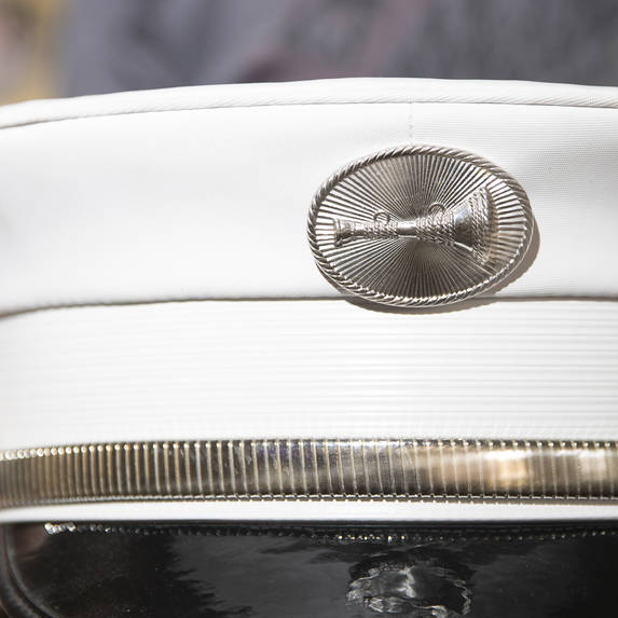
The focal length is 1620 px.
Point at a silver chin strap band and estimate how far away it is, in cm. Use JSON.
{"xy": [393, 470], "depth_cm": 35.8}
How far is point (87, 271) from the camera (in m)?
0.377
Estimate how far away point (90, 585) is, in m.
0.375
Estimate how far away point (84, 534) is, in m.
0.386
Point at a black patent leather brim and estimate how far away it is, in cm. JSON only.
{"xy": [403, 608], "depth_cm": 35.8}
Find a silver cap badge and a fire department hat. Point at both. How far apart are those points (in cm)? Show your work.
Silver cap badge: pixel (421, 228), depth ≈ 35.2 cm
Fire department hat: pixel (389, 382), depth ≈ 36.3 cm
Offset across the image ≈ 3.4 cm
Depth offset = 36.3 - 35.2 = 1.1 cm
Total distance = √(offset across the image² + depth offset²) = √(3.4² + 1.1²) = 3.6 cm
